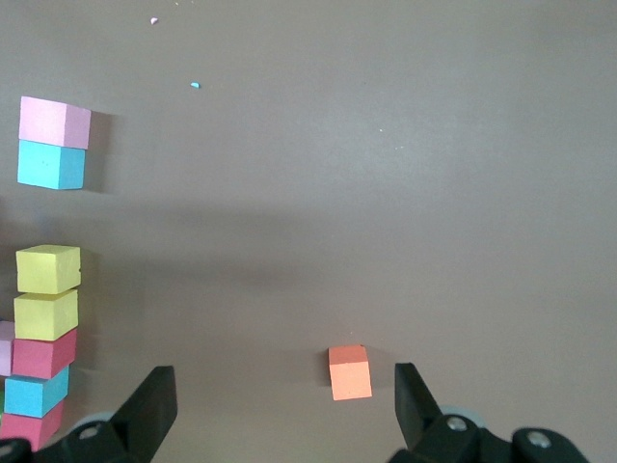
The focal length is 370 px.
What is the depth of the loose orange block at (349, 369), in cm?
56.2
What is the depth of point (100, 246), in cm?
60.1
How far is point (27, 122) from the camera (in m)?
0.512
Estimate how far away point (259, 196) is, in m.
0.586
